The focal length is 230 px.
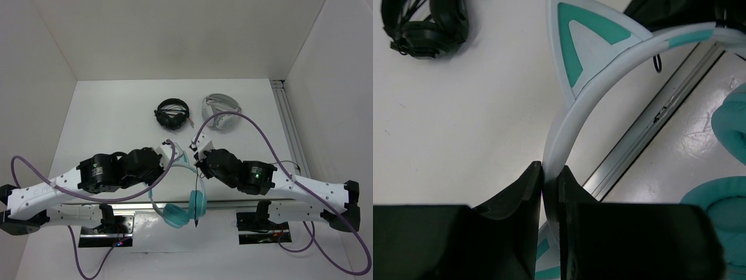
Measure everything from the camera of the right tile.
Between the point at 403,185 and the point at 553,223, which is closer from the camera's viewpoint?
the point at 553,223

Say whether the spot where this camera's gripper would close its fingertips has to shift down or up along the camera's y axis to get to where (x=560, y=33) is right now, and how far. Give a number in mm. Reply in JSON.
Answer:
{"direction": "up", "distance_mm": 69}

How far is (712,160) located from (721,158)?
0.044ft

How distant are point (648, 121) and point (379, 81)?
541mm

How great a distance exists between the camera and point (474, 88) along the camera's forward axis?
17.26 inches

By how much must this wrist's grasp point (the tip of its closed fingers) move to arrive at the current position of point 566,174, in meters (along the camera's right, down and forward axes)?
(0.010, 0.000, -0.030)

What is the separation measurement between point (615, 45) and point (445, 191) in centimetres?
43.8

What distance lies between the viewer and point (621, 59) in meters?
0.110

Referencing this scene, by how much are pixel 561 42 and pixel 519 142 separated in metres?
0.324

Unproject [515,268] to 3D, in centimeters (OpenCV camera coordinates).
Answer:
(-1.4, 4.0, 7.3)

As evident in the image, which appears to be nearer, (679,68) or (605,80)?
(605,80)

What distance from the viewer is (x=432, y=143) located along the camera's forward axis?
1.472ft

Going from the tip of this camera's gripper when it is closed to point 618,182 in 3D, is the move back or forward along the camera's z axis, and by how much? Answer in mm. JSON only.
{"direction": "forward", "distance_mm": 242}

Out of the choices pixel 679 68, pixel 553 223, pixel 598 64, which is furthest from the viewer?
pixel 679 68

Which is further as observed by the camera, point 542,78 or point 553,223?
point 542,78

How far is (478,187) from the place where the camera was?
0.432 meters

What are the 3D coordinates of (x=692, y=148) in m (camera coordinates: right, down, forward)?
(0.219, 0.010, 0.373)

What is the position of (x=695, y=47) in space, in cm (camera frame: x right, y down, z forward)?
(23.0, -16.1, 38.2)

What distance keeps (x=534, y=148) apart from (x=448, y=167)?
0.579 feet

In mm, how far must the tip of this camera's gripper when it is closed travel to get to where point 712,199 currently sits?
134

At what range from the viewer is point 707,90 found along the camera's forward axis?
1.219 feet

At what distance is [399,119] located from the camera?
461mm

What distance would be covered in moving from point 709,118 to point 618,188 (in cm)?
18.6

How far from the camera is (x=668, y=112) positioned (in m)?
0.387

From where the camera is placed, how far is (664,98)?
38.9cm

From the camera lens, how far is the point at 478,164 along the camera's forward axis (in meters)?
0.434

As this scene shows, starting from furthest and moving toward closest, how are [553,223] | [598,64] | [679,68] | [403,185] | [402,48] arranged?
[403,185] → [402,48] → [679,68] → [553,223] → [598,64]
